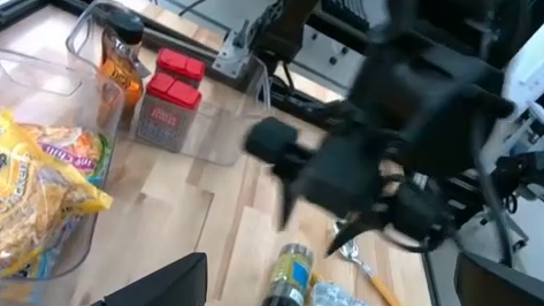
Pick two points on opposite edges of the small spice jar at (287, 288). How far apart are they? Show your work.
Real size: about 4.8 cm
Opposite edges: (268, 283), (307, 294)
Size in the image = sqrt((307 - 268)^2 + (294 - 283)^2) = 41 px
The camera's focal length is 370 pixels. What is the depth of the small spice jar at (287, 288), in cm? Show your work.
Distance from the camera = focal length * real size / size in the image = 370 * 4.8 / 41 = 43.3 cm
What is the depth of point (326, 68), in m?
3.141
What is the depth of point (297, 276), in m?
0.433
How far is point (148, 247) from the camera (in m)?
0.420
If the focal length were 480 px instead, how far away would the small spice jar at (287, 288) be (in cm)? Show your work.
Distance from the camera = focal length * real size / size in the image = 480 * 4.8 / 41 = 56.2 cm
